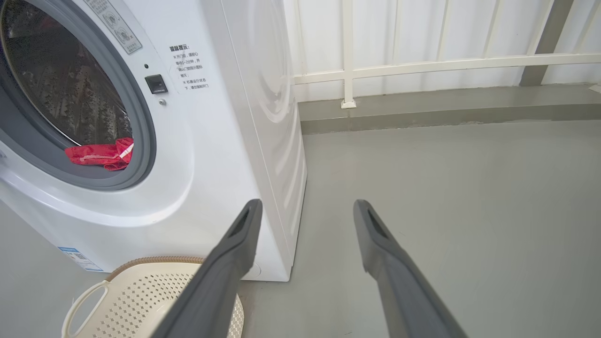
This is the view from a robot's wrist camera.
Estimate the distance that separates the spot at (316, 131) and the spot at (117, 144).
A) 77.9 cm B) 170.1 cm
A)
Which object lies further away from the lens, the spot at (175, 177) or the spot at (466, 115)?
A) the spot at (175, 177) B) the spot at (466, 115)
B)
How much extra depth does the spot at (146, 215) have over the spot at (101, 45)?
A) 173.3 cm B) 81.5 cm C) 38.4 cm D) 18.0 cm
D)
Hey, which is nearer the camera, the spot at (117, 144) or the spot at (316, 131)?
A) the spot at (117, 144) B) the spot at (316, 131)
A)
